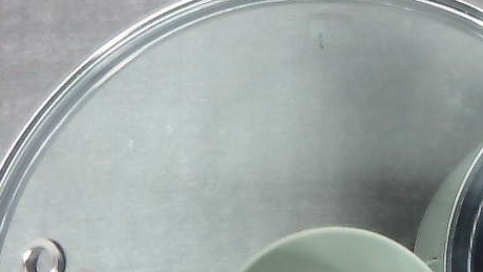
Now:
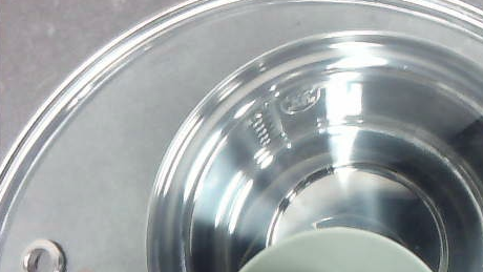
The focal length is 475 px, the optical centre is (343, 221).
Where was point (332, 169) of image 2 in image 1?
out of view
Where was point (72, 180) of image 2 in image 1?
[324, 106]
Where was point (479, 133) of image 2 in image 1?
out of view
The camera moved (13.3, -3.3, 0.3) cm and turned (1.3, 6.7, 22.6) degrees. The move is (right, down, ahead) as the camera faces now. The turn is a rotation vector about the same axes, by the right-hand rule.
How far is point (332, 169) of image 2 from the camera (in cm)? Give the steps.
Match in image 1: out of view, so can't triangulate
Depth ≈ 37.5 cm
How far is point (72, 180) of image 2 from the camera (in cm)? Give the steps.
Match in image 1: (324, 106)
Lens distortion: small
Corrected for the turn = (324, 106) rotated by (-1.3, -6.7, -22.6) degrees = (228, 142)
Parallax in x = 228 - 72 = 156 px
Pixels from centre = 228 - 343 = -115 px
Depth = (focal length · move right - pixels from centre · move ahead) / parallax = (475 · 13.3 - (-115) · 0.3) / 156 = (6317.5 - (-34.5)) / 156 = 6352 / 156 = 40.7 cm
